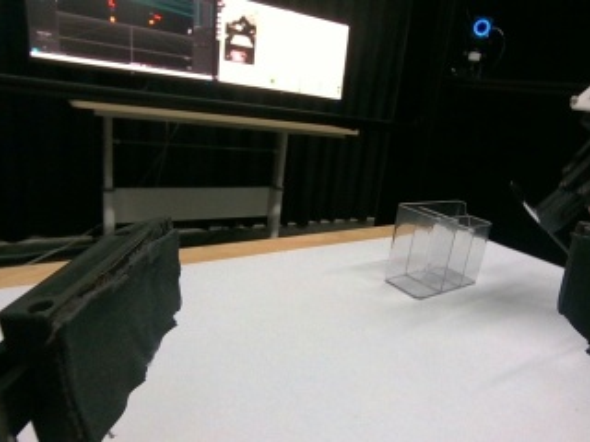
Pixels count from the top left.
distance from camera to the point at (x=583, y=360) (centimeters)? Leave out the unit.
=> 36.4
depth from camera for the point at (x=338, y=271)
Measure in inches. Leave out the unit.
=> 20.4
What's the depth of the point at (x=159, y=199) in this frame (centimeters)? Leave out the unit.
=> 178.9
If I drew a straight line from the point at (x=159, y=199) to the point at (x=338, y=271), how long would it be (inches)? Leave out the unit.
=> 56.3
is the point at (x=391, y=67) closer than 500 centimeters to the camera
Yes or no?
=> yes
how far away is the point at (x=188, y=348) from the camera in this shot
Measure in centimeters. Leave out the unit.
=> 33.2
